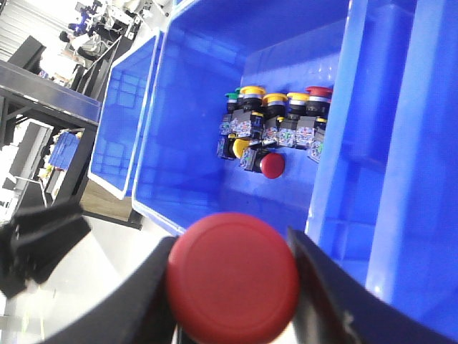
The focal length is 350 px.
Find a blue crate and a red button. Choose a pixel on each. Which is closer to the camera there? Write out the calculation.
Blue crate: pixel (132, 74), depth ~ 98.8 cm
Red button: pixel (232, 279), depth ~ 9.6 cm
Compare the depths: 9.6 < 98.8
Answer: red button
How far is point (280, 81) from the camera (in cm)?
56.4
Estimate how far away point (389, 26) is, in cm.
23.9
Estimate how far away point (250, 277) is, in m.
0.097
